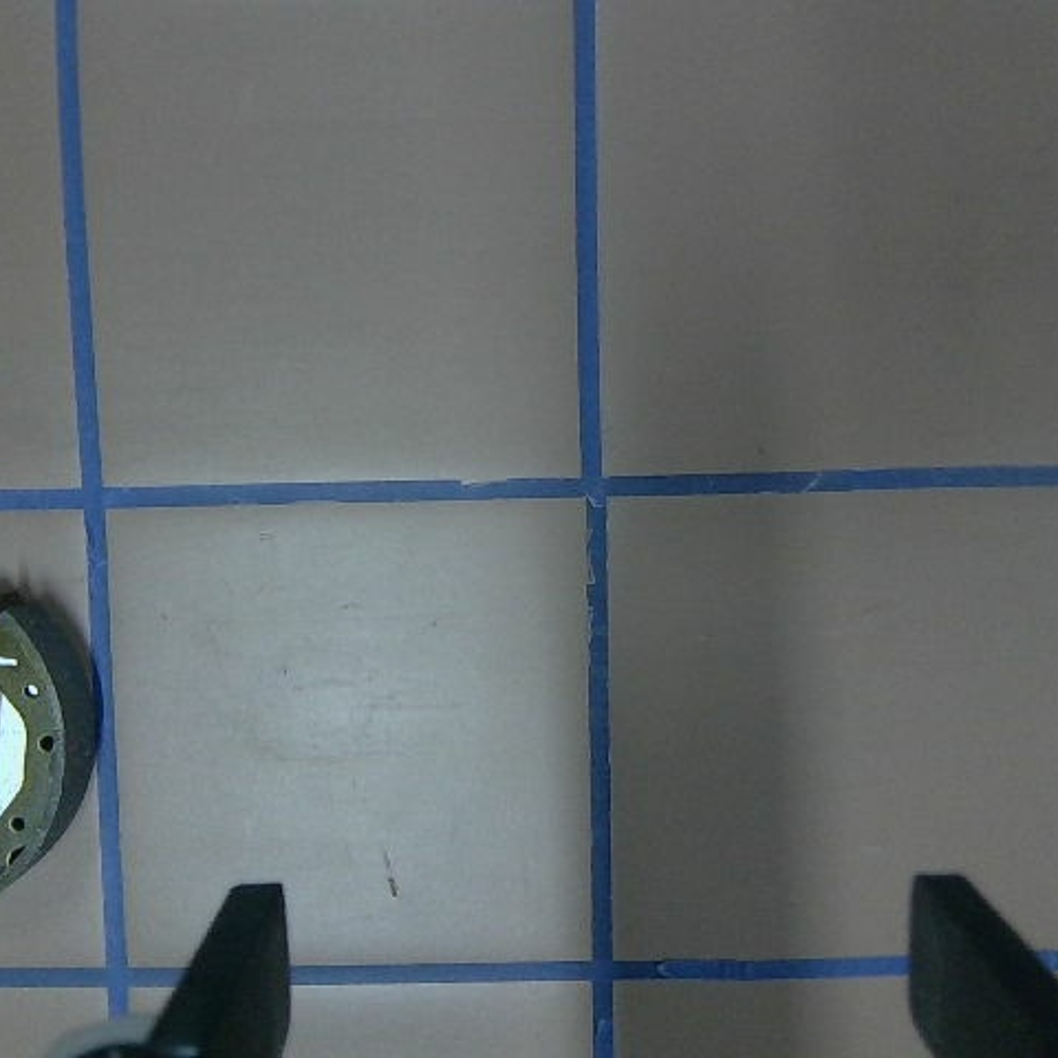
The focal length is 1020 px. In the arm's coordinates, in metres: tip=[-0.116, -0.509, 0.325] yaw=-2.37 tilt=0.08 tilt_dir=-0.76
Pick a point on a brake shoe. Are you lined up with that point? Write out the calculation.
Brake shoe: pixel (20, 748)
Where the gripper would land: (547, 629)
Error right in the image: about -0.251 m
Error up in the image: about -0.049 m
Image right, in the arm's axes = (cos(yaw), sin(yaw)) = (cos(-2.37), sin(-2.37)) = (-0.717, -0.697)
Image up, in the arm's axes = (-sin(yaw), cos(yaw)) = (0.697, -0.717)
Move = error right * image right + error up * image up = -0.251 * (-0.717, -0.697) + (-0.049) * (0.697, -0.717) = (0.146, 0.210) m
Target = tip + move = (-0.116, -0.509) + (0.146, 0.210) = (0.030, -0.299) m
Distance to move = sqrt(0.146^2 + 0.210^2) = 0.256 m
Lined up (within 0.02 m)? 0.256 >= 0.02, so no
